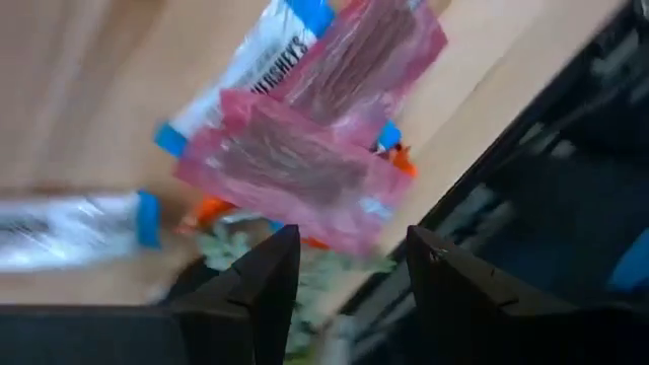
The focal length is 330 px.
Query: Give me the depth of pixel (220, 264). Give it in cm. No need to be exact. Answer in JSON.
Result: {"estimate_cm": 19}
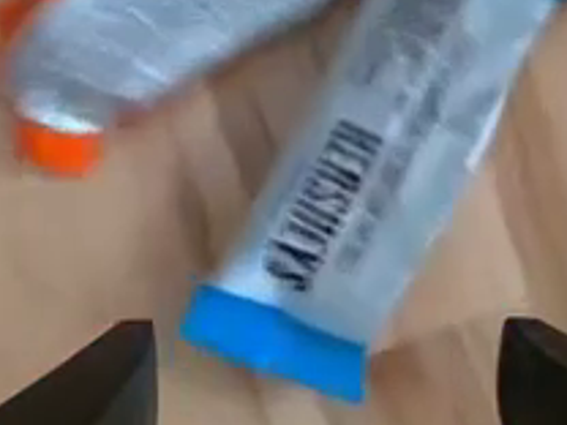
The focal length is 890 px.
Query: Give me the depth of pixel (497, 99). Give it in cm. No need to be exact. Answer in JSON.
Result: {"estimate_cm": 15}
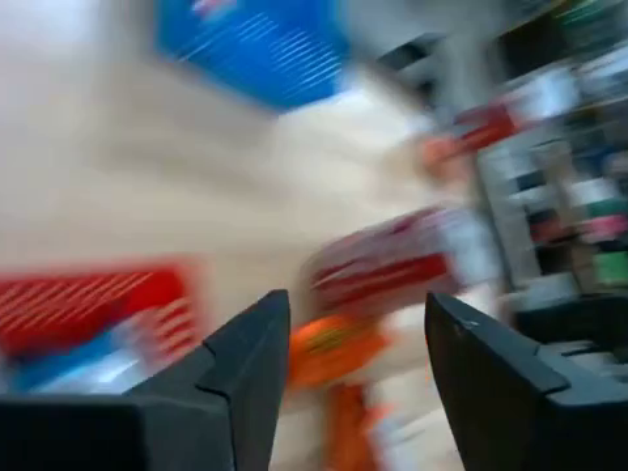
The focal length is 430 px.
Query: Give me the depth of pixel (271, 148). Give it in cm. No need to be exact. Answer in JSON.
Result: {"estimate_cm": 35}
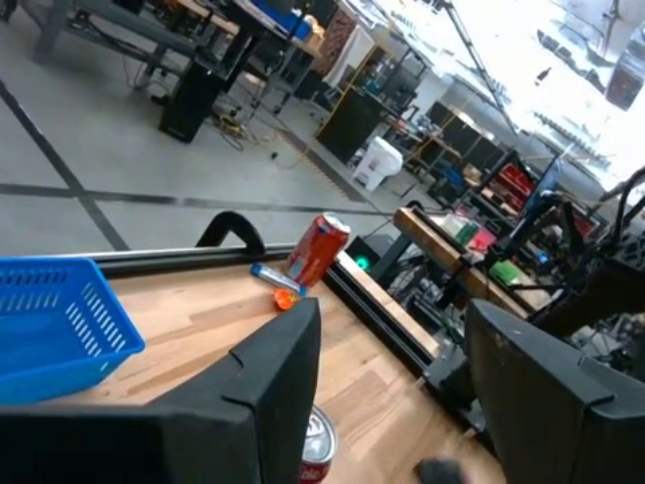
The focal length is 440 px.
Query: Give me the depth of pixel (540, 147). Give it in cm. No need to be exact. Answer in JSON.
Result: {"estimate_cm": 484}
